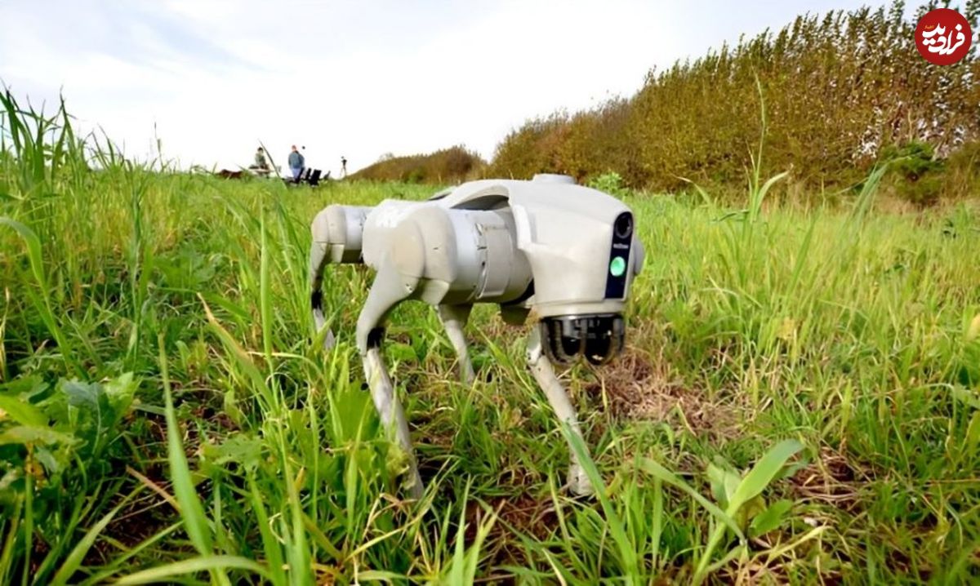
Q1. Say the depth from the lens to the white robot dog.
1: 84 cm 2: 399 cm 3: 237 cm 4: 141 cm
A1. 1

